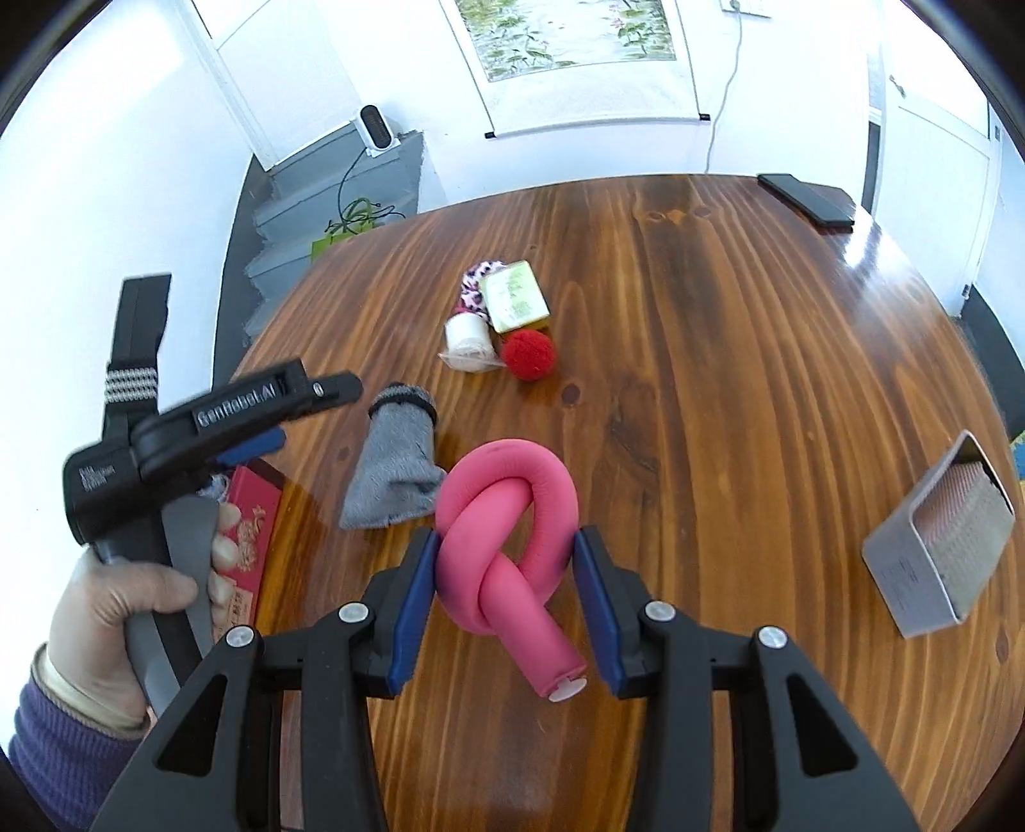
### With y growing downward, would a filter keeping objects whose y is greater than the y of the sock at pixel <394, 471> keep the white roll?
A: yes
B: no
B

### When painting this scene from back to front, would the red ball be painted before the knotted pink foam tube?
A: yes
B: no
A

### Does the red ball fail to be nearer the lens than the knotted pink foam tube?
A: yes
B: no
A

